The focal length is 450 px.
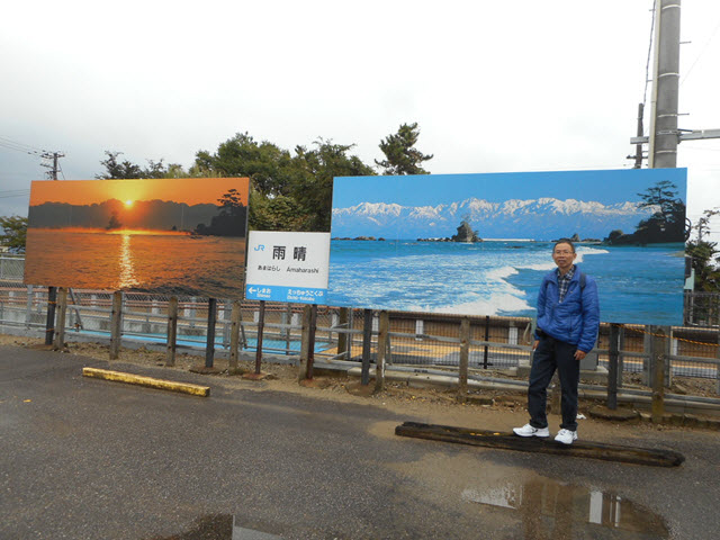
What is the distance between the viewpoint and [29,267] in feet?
31.5

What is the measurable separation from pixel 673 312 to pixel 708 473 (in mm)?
2142

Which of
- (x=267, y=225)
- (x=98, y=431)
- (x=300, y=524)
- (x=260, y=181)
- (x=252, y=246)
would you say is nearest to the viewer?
(x=300, y=524)

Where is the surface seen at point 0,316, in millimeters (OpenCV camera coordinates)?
(-9788, 1271, 12266)

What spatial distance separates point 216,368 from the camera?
326 inches

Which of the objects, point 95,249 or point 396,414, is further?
point 95,249

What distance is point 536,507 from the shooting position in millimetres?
3533

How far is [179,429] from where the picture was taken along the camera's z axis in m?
5.14

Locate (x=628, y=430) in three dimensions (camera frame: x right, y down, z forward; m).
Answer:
(3.37, 2.01, 5.65)

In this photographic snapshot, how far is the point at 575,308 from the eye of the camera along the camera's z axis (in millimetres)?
4652

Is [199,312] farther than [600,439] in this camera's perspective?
Yes

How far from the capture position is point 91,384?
7.00m

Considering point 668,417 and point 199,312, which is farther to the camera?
point 199,312

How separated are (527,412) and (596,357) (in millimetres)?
2684

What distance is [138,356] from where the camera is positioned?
934 centimetres

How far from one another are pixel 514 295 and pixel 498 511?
11.3 ft

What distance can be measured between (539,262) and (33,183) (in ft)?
33.5

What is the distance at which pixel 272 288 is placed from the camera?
25.2 feet

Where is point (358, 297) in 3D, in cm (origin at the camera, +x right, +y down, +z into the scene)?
(-3, 44, 712)

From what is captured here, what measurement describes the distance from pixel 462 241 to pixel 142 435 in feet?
15.7

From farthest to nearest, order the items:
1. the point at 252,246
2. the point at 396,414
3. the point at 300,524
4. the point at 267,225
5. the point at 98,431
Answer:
the point at 267,225 → the point at 252,246 → the point at 396,414 → the point at 98,431 → the point at 300,524

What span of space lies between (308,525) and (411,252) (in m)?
4.34

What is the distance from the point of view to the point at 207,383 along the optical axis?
24.1 ft
